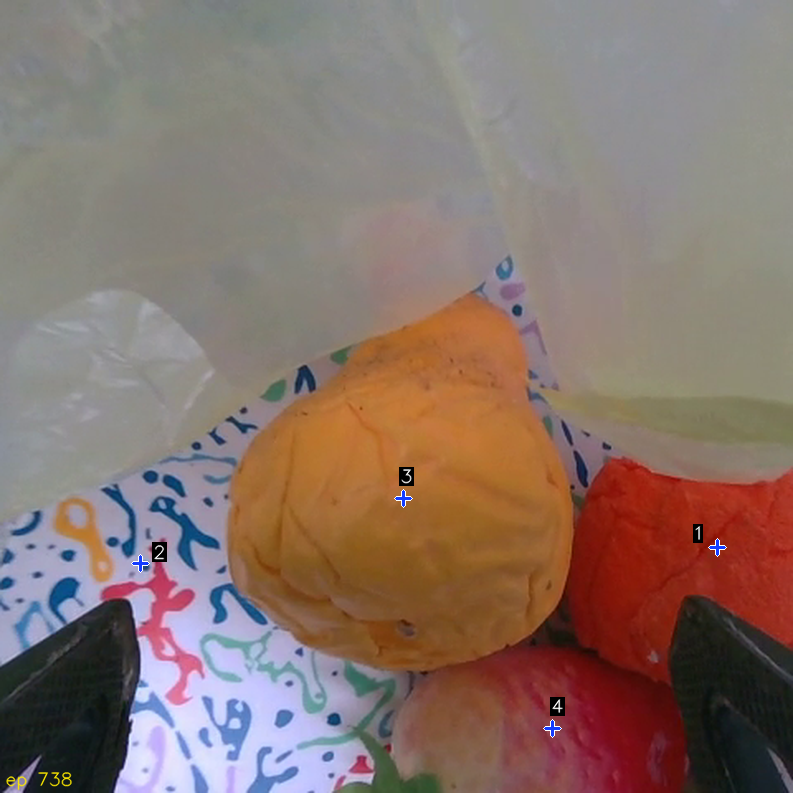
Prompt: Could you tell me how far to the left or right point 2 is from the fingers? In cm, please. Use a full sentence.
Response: Measured sideways from the fingers, the position of point 2 is 6.2 cm to the left.

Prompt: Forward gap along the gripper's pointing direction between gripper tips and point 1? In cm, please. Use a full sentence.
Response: The forward distance from the fingertips along the gripper's axis to point 1 is 2.6 cm.

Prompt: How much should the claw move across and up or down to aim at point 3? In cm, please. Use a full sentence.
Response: To aim the arm at point 3, jog it 0.1 cm to the left and 1.7 cm up.

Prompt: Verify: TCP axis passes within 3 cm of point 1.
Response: no

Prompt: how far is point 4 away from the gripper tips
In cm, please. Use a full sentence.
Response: The separation between the fingertips and point 4 measures 4.8 cm.

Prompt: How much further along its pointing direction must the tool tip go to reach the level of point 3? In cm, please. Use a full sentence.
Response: The approach-axis offset between the TCP and point 3 is 1.1 cm.

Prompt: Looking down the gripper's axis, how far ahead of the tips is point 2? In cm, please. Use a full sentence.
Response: Projected onto the approach axis, the distance from the fingertips to point 2 comes to 4.8 cm.

